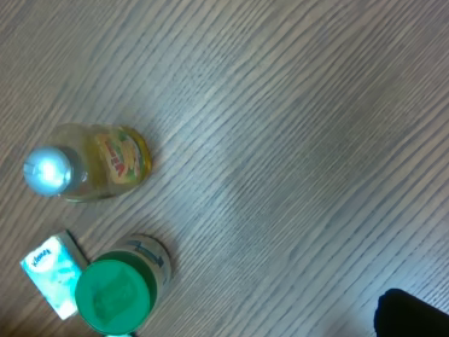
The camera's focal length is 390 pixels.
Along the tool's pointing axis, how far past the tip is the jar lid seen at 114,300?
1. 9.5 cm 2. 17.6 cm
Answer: 2
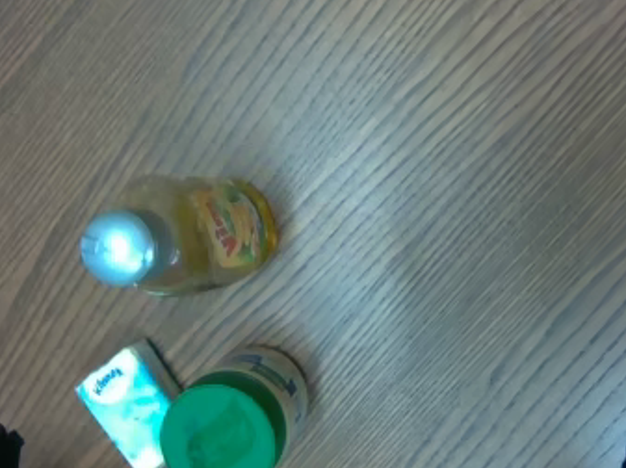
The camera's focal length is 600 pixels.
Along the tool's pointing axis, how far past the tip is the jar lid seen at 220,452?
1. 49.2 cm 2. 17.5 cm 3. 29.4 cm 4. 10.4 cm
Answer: 2
